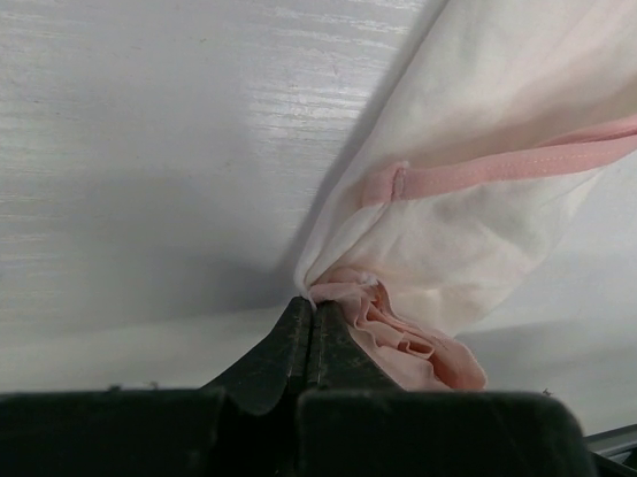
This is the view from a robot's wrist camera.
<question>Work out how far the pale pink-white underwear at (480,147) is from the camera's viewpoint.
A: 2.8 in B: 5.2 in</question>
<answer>B</answer>
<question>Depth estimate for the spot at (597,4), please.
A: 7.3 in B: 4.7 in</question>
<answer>B</answer>
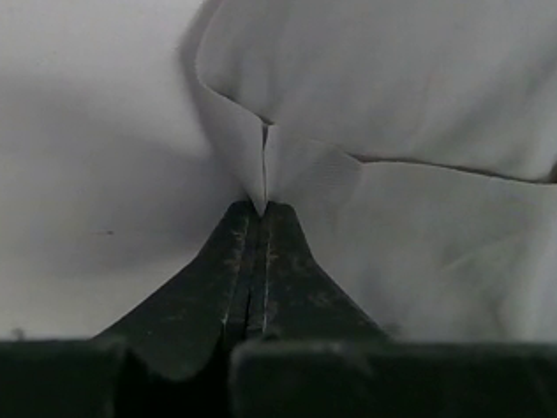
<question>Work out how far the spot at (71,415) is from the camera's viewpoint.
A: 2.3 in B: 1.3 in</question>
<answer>B</answer>
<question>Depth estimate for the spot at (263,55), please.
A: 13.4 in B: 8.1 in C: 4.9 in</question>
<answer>C</answer>
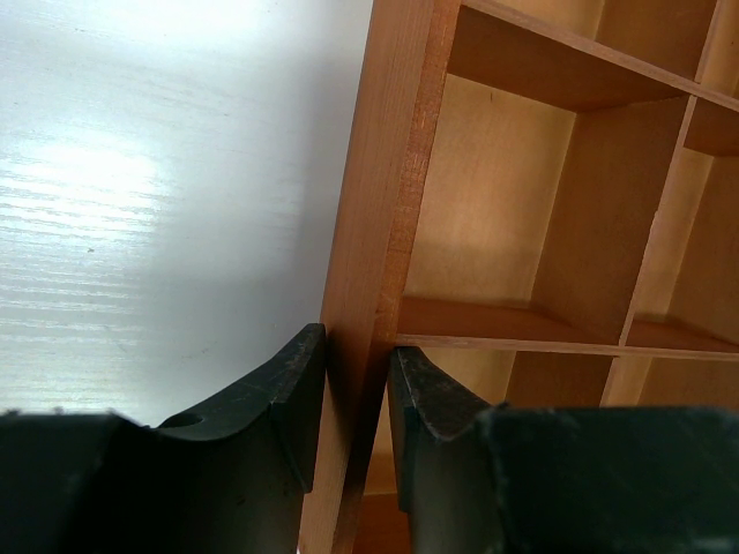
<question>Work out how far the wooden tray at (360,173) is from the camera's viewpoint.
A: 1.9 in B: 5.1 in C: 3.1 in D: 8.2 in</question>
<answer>B</answer>
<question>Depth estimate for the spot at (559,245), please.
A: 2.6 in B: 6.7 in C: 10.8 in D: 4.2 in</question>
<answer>B</answer>
